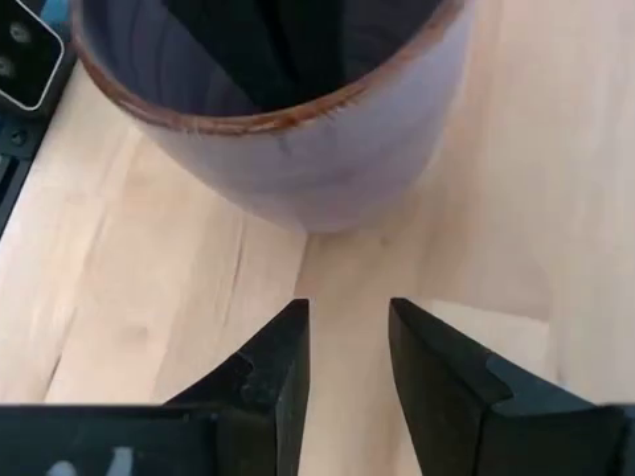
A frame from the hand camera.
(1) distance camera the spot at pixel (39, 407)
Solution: about 35 mm
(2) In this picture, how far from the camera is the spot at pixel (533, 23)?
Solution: about 184 mm
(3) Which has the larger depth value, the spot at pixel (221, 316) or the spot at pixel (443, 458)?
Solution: the spot at pixel (221, 316)
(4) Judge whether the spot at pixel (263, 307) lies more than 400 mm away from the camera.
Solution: no
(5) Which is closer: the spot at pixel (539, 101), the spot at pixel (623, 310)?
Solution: the spot at pixel (623, 310)
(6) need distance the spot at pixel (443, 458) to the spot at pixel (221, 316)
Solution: about 114 mm
